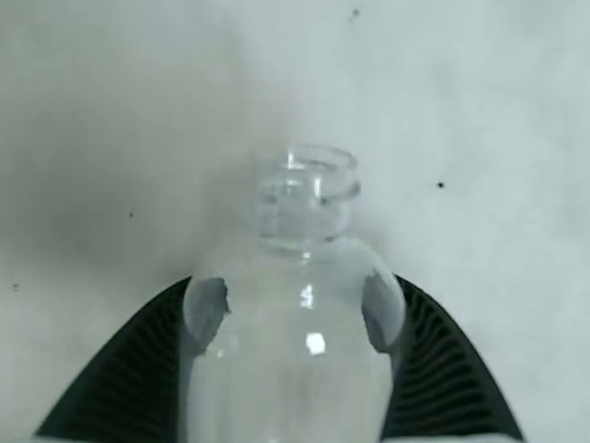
The z-distance from the camera to pixel (126, 174) is 120 mm.
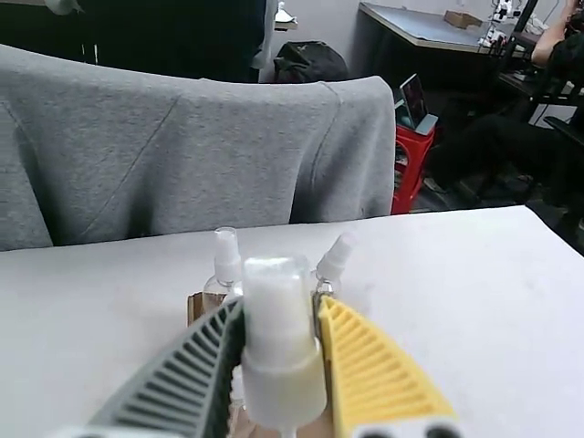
The z-distance from the camera to pixel (33, 419) is 335 mm.
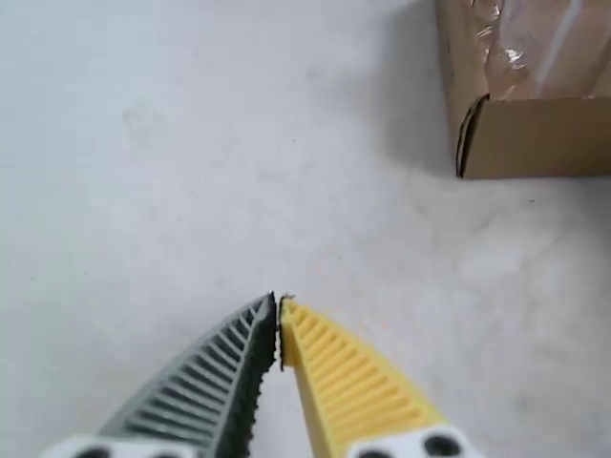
The z-distance from the camera to pixel (597, 226) is 190 mm.
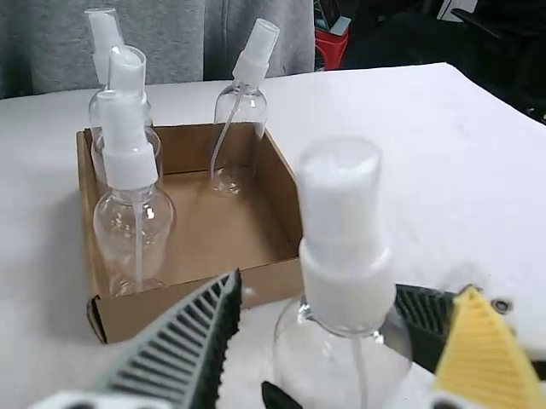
The z-distance from the camera to pixel (428, 310) is 130 mm.
